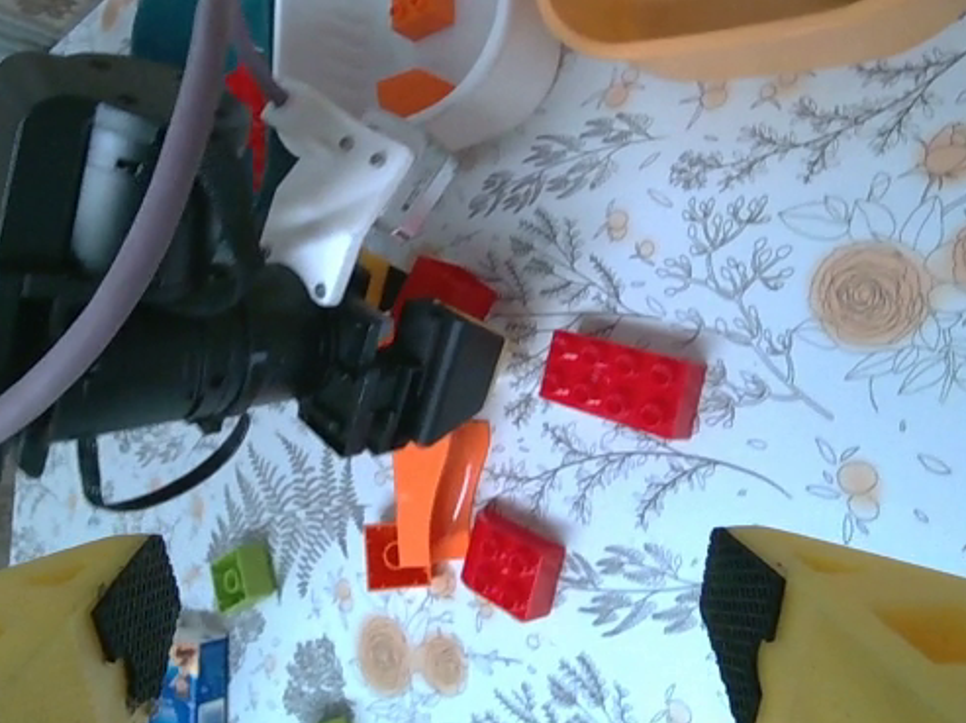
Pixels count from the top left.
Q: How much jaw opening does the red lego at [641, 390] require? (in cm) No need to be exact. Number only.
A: 3
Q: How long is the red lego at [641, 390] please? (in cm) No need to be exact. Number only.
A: 6
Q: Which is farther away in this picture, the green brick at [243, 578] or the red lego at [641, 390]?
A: green brick
